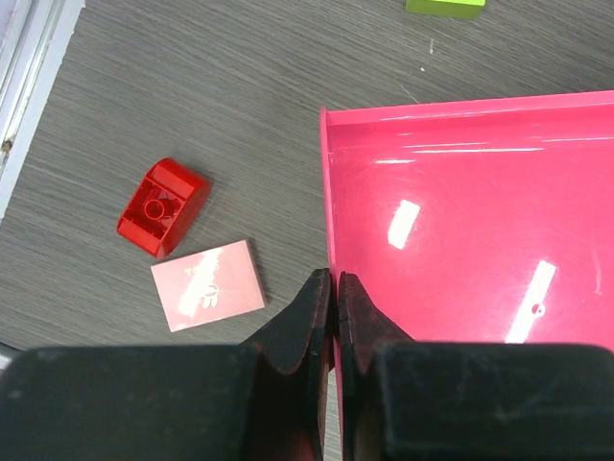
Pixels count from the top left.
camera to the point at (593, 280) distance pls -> 16.9 cm.
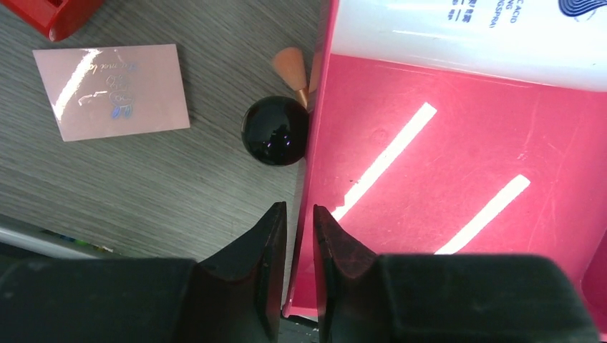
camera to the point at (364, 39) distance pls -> 11.0 cm.
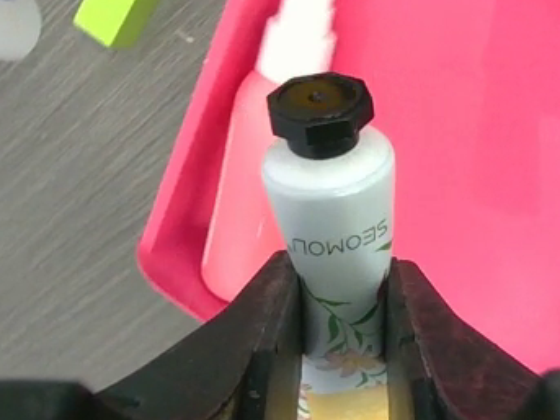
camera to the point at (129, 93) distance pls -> 38.4 cm.
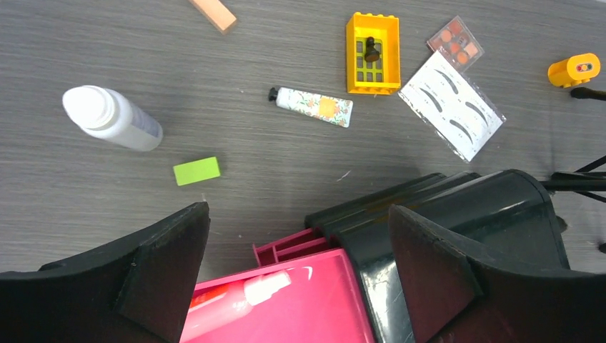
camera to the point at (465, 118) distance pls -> 45.8 cm.
